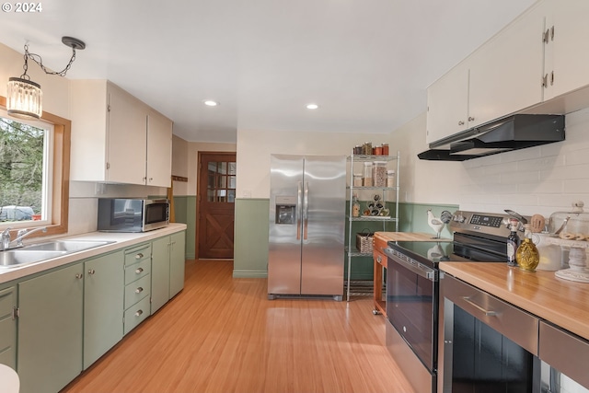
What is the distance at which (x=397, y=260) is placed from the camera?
2027mm

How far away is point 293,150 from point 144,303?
265 centimetres

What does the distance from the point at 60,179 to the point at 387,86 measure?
9.76 feet

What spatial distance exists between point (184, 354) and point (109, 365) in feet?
1.69

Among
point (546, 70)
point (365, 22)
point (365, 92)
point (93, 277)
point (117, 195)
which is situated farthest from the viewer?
point (117, 195)

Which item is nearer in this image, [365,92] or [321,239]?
[365,92]

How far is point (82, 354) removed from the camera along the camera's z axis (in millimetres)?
1800

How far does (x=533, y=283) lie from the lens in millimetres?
1132

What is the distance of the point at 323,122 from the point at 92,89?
248cm

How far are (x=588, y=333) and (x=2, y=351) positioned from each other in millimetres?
2344

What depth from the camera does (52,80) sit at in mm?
2205

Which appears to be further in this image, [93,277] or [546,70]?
[93,277]

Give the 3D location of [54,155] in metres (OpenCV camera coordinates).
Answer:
(-2.09, -0.36, 2.31)

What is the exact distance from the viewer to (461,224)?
209cm

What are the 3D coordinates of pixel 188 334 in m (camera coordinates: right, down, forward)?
(-0.96, 1.25, 2.41)

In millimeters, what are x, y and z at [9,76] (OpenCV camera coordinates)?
(-1998, -839, 1860)

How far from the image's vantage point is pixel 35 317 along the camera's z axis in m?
1.45

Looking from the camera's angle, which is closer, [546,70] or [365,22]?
[546,70]

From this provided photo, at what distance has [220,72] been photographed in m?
2.15

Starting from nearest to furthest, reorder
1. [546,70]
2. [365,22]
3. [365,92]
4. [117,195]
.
[546,70] < [365,22] < [365,92] < [117,195]

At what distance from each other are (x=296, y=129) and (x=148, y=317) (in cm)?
295

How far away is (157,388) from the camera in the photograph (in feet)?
5.67

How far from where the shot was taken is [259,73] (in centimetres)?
215
